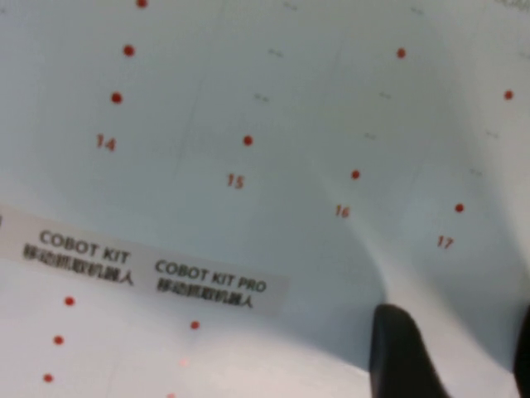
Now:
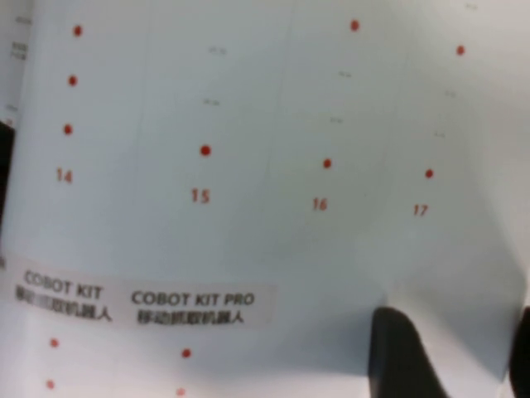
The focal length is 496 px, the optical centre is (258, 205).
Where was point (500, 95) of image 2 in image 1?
out of view
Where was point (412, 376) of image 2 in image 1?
on the gripper
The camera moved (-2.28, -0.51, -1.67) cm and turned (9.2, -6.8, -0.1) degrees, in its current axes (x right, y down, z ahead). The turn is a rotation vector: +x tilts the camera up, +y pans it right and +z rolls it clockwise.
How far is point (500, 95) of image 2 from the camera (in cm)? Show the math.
Same point in image 1: out of view, so can't triangulate
Depth ≈ 11.1 cm
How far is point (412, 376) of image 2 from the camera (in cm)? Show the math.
Same point in image 1: it moves with the camera, so can't triangulate
Depth ≈ 8.3 cm
